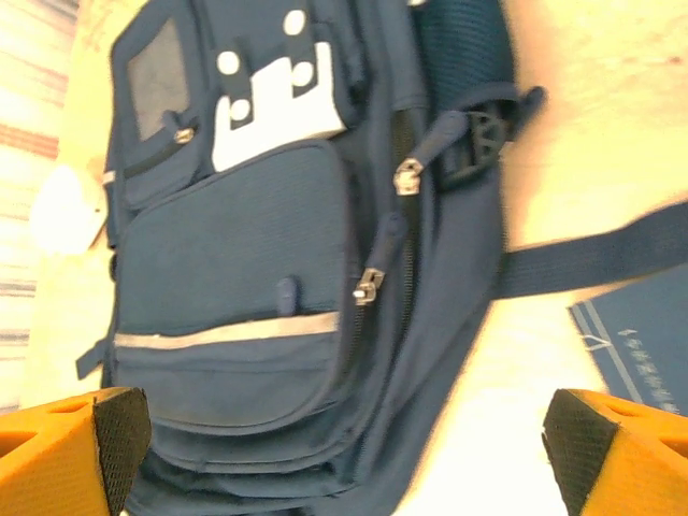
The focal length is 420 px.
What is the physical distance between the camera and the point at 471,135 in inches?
7.77

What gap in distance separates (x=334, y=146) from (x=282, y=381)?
0.127 meters

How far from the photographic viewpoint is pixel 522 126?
21.8 centimetres

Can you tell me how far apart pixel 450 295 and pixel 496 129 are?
3.09 inches

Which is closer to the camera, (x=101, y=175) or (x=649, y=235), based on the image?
(x=649, y=235)

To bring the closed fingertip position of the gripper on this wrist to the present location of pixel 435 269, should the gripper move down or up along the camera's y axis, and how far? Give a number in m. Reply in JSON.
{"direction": "up", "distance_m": 0.027}

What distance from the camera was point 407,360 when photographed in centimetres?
20.3

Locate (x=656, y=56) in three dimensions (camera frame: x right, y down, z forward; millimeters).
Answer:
(142, -90, 190)

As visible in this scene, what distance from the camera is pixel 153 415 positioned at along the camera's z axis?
0.280 meters

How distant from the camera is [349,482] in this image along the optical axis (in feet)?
0.696

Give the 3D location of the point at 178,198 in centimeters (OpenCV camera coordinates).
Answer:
(-11.8, -4.1, 30.7)

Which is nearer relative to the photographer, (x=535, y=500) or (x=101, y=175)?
(x=535, y=500)

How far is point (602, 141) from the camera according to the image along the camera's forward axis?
19.8 centimetres

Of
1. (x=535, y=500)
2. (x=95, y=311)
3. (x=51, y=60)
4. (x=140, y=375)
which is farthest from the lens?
(x=51, y=60)

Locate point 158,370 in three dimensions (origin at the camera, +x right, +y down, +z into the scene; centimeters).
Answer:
(-12.5, 7.9, 28.8)

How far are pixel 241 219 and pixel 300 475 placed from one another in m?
0.148

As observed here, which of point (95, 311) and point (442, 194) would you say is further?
point (95, 311)

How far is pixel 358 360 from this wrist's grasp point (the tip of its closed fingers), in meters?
0.116

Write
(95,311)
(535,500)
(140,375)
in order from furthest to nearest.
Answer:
1. (95,311)
2. (140,375)
3. (535,500)

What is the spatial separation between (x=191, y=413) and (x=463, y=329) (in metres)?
0.168

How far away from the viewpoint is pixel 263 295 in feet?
0.783

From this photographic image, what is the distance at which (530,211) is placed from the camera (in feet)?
0.702

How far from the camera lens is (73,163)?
57.8 centimetres

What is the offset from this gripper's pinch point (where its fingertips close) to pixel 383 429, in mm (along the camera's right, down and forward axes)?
(20, 52, 114)

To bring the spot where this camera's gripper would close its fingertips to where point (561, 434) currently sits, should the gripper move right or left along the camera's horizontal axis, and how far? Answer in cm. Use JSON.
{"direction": "right", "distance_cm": 4.5}

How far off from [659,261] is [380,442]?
0.148 m

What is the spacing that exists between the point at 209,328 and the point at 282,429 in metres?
0.079
